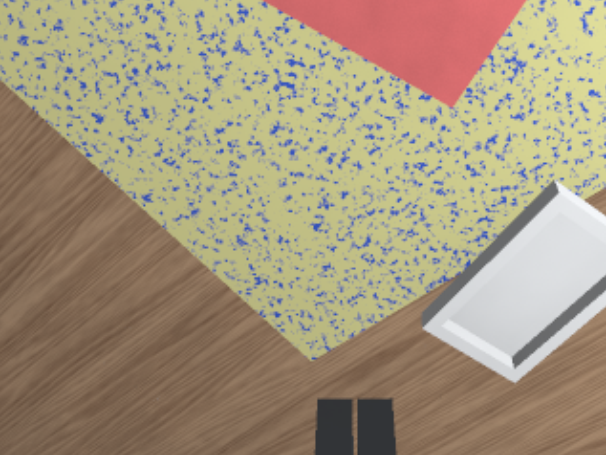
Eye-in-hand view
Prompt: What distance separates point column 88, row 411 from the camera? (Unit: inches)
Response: about 18.6 in

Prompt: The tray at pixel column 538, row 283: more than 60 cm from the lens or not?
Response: no

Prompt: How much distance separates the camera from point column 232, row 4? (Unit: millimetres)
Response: about 321 mm

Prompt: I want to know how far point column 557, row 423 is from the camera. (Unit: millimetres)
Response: about 437 mm

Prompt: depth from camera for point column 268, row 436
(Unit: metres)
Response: about 0.469 m

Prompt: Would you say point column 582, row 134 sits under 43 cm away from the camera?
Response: yes

